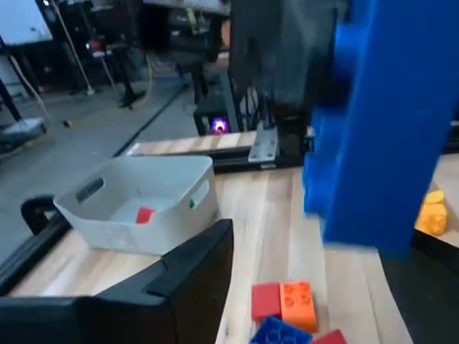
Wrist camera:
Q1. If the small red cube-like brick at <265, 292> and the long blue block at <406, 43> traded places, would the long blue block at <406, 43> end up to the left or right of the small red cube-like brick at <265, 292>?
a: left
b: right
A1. a

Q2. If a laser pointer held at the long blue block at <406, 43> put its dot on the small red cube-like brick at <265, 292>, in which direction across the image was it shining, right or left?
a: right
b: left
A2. b

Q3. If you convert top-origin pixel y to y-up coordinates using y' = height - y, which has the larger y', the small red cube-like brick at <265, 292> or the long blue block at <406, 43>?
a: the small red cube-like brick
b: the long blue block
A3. b

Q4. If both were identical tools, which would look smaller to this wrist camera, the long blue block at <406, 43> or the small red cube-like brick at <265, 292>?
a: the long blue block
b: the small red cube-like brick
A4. b

